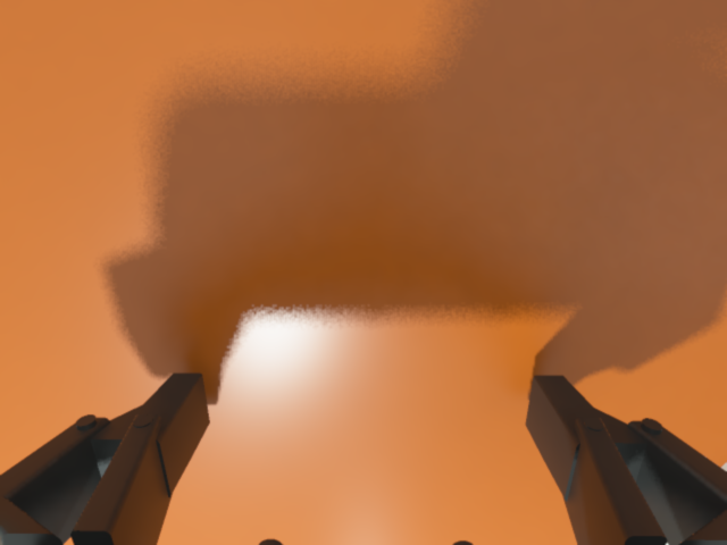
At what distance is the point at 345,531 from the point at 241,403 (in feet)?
0.257

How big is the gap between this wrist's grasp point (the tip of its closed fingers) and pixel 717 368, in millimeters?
119

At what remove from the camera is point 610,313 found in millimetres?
130

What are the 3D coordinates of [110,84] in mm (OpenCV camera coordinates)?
(-62, -46, 102)

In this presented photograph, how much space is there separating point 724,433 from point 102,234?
0.222m

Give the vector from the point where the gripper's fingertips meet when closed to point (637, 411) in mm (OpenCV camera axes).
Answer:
(97, 7, 11)

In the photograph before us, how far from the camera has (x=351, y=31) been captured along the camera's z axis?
3.84 inches

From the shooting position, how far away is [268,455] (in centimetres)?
15.5

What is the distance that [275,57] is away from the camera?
10.0 centimetres

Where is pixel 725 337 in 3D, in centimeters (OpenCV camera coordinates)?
(11.8, 2.1, 13.4)

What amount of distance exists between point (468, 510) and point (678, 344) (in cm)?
10.1

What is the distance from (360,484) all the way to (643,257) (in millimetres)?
128

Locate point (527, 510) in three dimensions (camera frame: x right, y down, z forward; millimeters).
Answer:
(67, 97, 169)

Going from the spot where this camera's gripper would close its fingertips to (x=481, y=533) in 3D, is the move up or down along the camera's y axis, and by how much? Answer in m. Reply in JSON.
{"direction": "down", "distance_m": 0.068}

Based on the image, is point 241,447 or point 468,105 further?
point 241,447

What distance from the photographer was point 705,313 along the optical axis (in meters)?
0.130

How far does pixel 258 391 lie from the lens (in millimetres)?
142

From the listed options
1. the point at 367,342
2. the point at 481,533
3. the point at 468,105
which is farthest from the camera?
the point at 481,533

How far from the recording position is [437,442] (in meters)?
0.152

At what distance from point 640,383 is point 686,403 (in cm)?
2.1

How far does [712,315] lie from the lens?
13.1cm

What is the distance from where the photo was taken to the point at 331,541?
0.576ft

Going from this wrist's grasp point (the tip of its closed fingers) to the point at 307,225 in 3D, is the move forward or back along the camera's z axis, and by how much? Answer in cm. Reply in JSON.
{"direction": "back", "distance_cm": 1.9}

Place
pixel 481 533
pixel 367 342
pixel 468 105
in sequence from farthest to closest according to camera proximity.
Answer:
pixel 481 533, pixel 367 342, pixel 468 105

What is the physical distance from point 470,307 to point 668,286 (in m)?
0.060

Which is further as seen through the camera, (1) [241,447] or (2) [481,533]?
(2) [481,533]

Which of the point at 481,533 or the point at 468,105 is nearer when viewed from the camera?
the point at 468,105
